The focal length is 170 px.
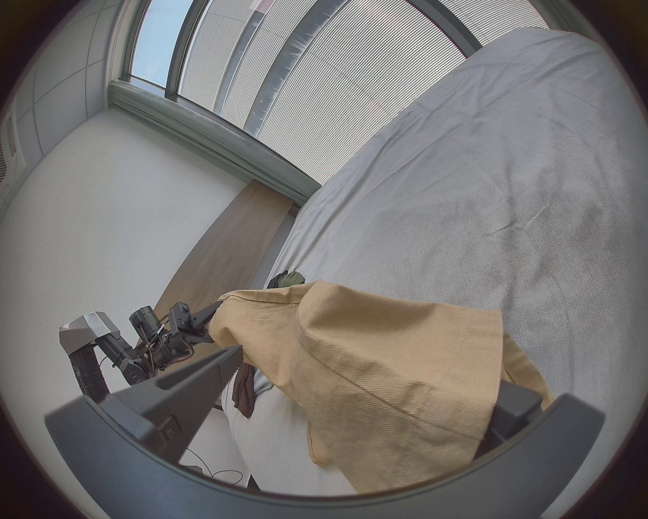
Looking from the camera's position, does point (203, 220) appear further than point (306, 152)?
No

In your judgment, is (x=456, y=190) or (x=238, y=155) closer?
(x=456, y=190)

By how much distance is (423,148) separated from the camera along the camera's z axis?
341 mm

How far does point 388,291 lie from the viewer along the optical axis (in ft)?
0.804

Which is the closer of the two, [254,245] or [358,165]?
[358,165]

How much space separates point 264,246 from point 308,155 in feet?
2.405

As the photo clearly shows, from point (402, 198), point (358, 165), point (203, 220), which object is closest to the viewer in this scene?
point (402, 198)

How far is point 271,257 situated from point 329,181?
2.090 feet

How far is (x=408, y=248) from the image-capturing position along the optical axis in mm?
252

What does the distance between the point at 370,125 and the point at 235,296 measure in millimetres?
1185

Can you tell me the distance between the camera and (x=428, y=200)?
0.259 m

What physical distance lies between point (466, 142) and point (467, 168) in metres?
0.082

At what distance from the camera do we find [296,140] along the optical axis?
110.2cm

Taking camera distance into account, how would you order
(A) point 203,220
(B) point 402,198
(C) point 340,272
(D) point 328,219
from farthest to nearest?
(A) point 203,220 → (D) point 328,219 → (C) point 340,272 → (B) point 402,198

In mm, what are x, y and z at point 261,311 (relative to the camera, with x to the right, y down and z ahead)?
(-90, 75, 239)

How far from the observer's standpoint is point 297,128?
103.3cm

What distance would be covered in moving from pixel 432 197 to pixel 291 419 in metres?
0.462

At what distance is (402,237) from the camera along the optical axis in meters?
0.274

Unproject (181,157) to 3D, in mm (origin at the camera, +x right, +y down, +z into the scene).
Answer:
(-1173, -835, 1061)

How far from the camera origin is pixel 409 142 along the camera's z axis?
1.374ft

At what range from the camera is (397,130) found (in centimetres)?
55.8

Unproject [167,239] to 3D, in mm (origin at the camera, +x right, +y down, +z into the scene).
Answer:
(-949, -124, 841)

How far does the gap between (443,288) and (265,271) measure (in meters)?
1.037
